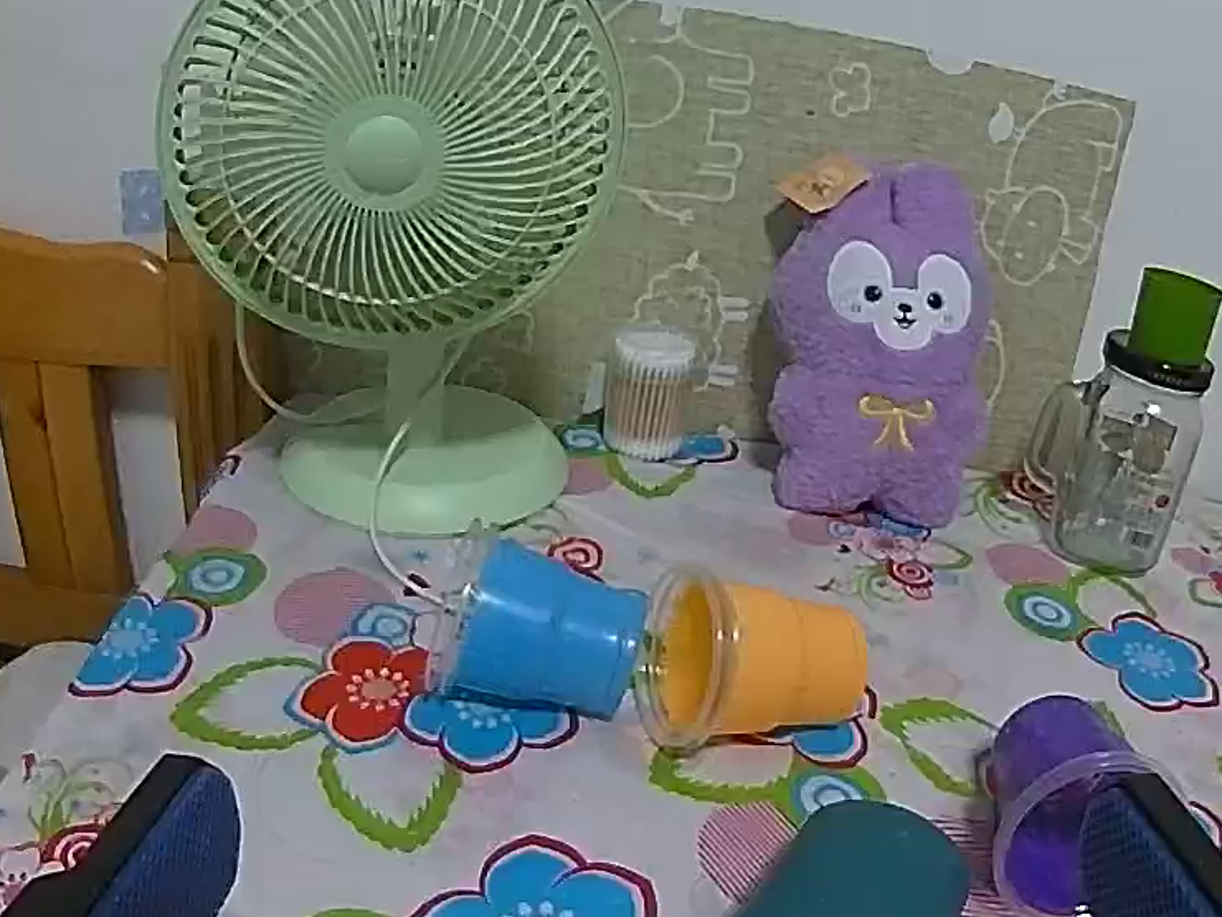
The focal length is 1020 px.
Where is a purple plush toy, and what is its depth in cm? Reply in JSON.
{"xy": [885, 286], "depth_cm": 59.7}
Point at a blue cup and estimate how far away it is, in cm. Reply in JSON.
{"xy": [537, 636], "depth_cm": 40.4}
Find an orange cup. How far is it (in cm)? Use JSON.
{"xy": [738, 660], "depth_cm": 39.1}
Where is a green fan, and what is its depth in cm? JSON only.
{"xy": [390, 114], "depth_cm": 40.8}
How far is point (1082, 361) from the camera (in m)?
0.699
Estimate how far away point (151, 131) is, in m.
0.610
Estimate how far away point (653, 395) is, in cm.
65.6
